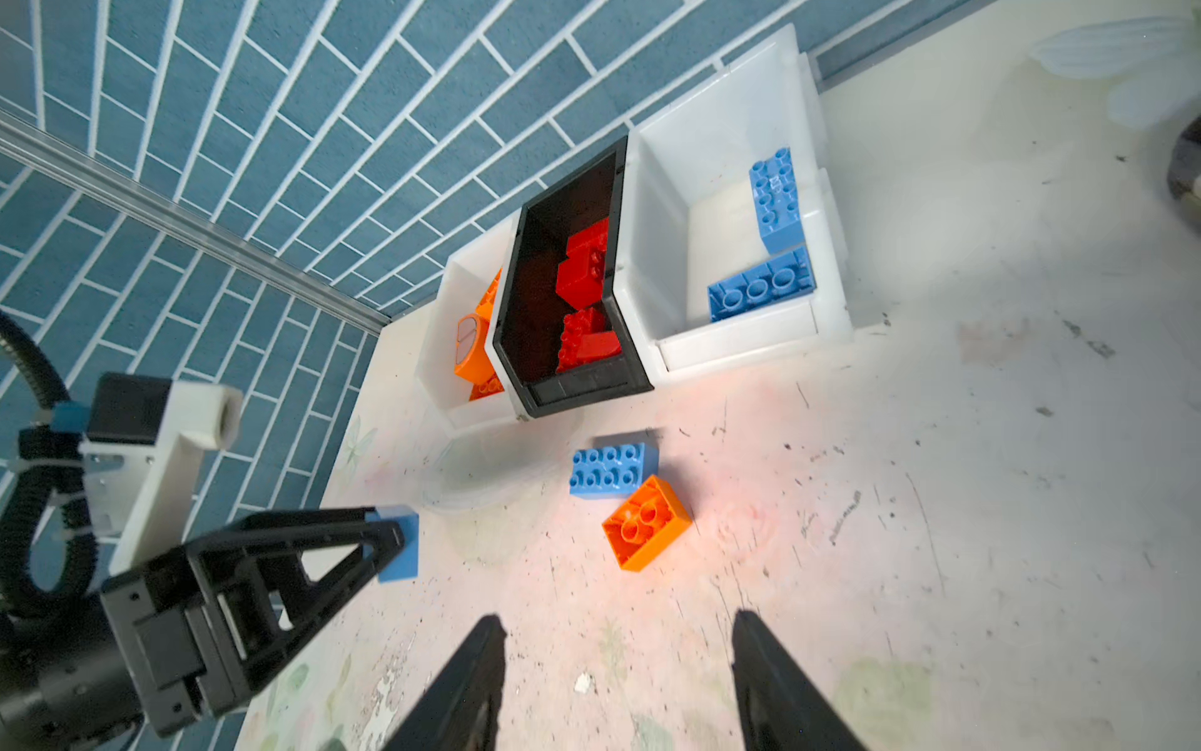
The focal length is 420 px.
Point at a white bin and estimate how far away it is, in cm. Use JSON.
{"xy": [690, 241], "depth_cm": 35.1}
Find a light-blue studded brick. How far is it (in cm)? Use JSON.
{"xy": [773, 181], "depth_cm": 29.5}
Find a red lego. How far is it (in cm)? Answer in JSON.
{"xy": [582, 272], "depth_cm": 37.9}
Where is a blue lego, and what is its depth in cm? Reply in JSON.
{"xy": [610, 470], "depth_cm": 29.2}
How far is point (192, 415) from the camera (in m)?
0.181
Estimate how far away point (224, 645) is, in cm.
15.9
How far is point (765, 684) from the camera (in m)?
0.073
